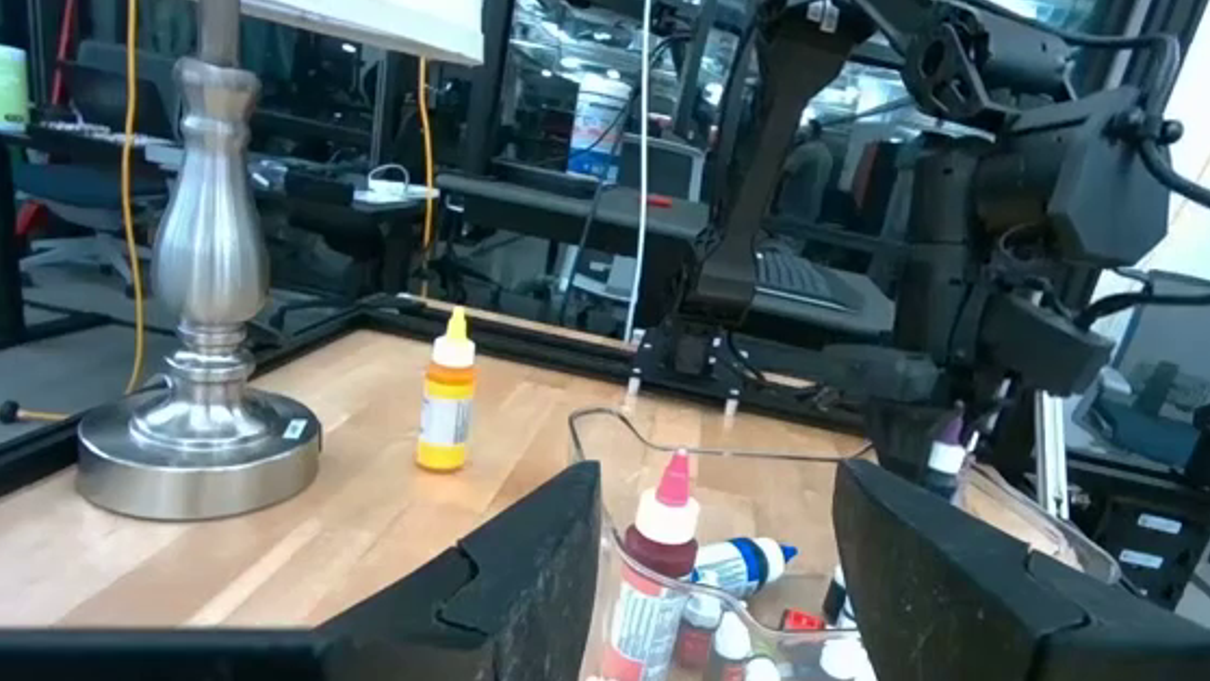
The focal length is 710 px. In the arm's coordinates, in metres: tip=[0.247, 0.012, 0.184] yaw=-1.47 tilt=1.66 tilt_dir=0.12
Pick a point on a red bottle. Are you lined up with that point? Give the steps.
Red bottle: at (662, 547)
Spot straight below the gripper: below the picture
Gap right in the picture ~ 0.013 m
Gap up in the picture ~ 0.176 m
Picture right, in the arm's axes = (cos(yaw), sin(yaw)) = (cos(-1.47), sin(-1.47)) = (0.101, -0.995)
Picture up, in the arm's axes = (-sin(yaw), cos(yaw)) = (0.995, 0.101)
Move = gap right * picture right + gap up * picture up = 0.013 * (0.101, -0.995) + 0.176 * (0.995, 0.101) = (0.176, 0.005) m
Target = tip + move = (0.247, 0.012) + (0.176, 0.005) = (0.423, 0.017) m
Length of the move = sqrt(0.176**2 + 0.005**2) = 0.176 m
Lined up (within 0.02 m)? 0.176 >= 0.02, so no
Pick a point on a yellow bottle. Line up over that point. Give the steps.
Yellow bottle: at (449, 378)
Spot straight below the gripper: below the picture
Gap right in the picture ~ -0.136 m
Gap up in the picture ~ 0.364 m
Picture right, in the arm's axes = (cos(yaw), sin(yaw)) = (cos(-1.47), sin(-1.47)) = (0.101, -0.995)
Picture up, in the arm's axes = (-sin(yaw), cos(yaw)) = (0.995, 0.101)
Move = gap right * picture right + gap up * picture up = -0.136 * (0.101, -0.995) + 0.364 * (0.995, 0.101) = (0.348, 0.172) m
Target = tip + move = (0.247, 0.012) + (0.348, 0.172) = (0.595, 0.184) m
Length of the move = sqrt(0.348**2 + 0.172**2) = 0.388 m
Lined up to begin with (within 0.02 m)? 0.388 >= 0.02, so no
